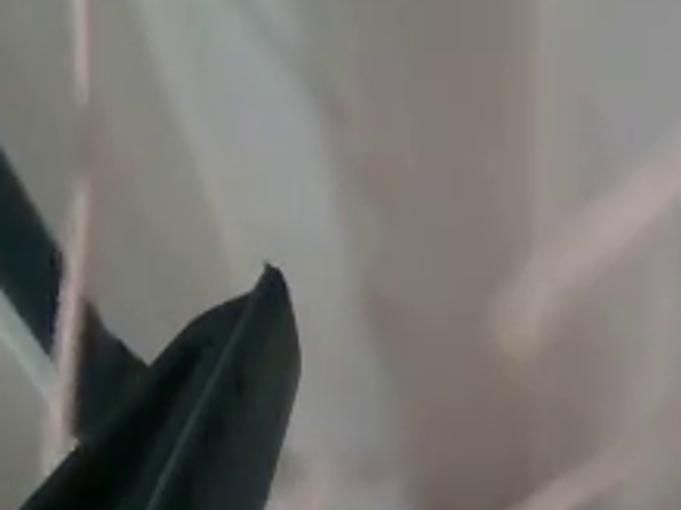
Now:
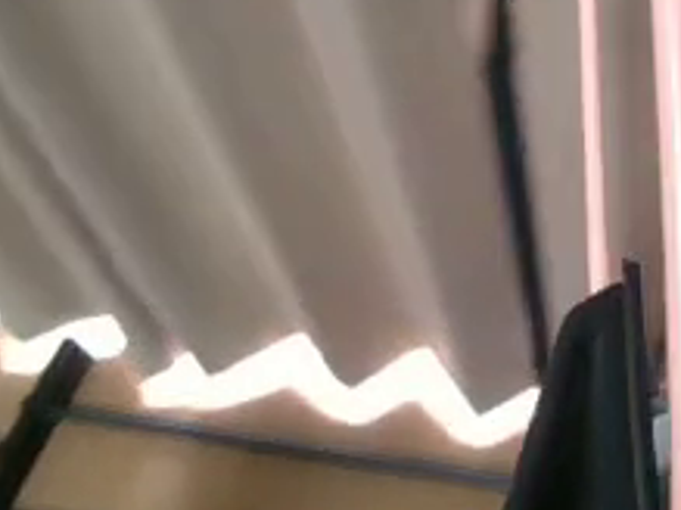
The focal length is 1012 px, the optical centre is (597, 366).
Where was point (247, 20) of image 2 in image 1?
out of view
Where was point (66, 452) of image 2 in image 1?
out of view
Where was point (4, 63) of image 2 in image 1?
out of view
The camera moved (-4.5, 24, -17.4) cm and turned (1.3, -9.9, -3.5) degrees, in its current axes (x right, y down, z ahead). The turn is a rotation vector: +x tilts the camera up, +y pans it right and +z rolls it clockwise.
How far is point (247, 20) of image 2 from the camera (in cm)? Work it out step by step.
In image 1: out of view, so can't triangulate
Depth by eye ≈ 86.9 cm
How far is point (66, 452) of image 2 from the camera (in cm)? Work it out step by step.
In image 1: out of view, so can't triangulate
Depth by eye ≈ 132.8 cm
